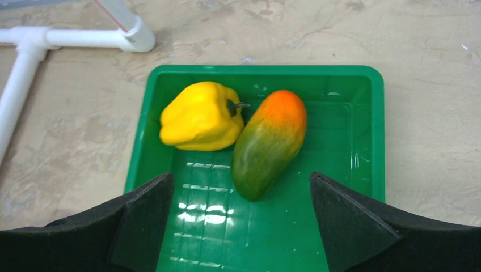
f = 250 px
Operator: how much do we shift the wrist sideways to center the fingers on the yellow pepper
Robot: 1.6 inches to the left
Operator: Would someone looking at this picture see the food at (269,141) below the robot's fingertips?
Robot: No
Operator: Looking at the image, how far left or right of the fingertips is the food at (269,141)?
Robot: 1.0 inches to the right
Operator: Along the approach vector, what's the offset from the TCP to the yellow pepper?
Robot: Around 3.9 inches
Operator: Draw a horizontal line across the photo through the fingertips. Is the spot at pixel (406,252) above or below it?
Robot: Below
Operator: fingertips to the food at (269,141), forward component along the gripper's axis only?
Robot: Around 3.1 inches
